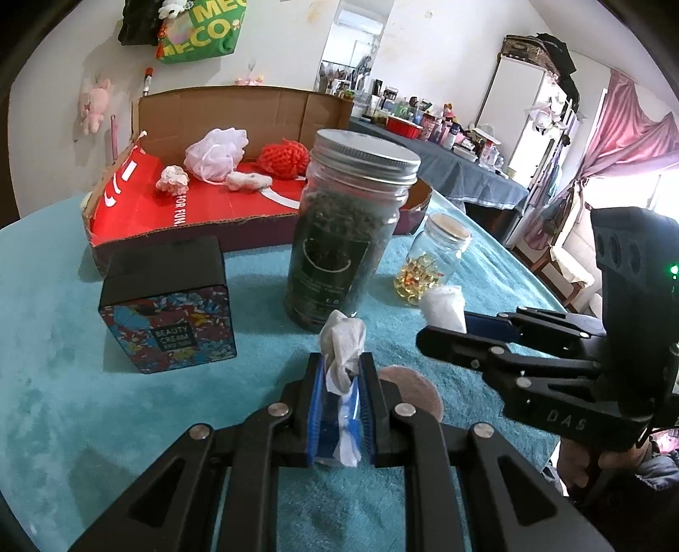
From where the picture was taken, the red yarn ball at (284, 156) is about 34 cm away.
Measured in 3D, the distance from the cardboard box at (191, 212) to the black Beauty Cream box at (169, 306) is 20 cm.
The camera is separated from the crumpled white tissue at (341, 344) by 12 cm.
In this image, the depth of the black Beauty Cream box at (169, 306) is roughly 10 cm.
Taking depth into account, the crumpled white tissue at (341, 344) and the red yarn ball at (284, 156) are 32 cm apart.
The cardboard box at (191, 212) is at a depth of 25 cm.
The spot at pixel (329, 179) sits 11 cm from the camera.
